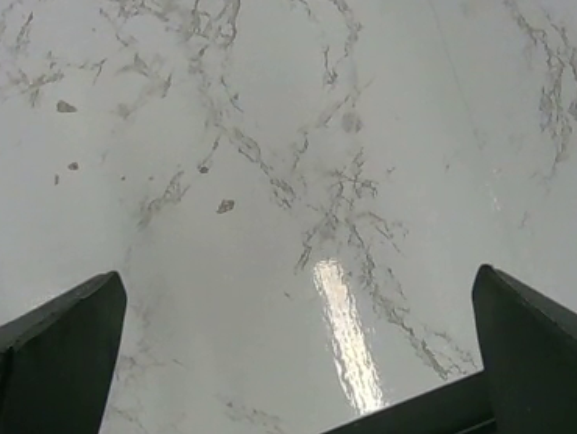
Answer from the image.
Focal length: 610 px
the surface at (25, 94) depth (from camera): 0.338m.
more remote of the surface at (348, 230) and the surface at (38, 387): The surface at (348, 230).
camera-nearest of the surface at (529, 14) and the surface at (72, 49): The surface at (72, 49).
